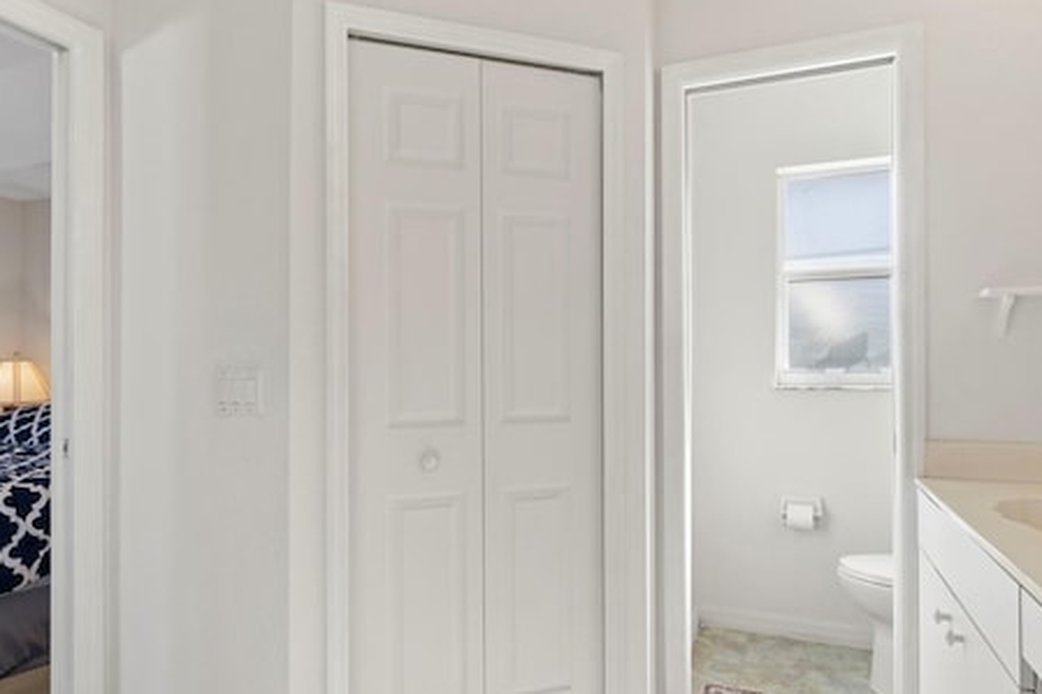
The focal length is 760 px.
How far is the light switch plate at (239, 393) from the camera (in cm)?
197.9
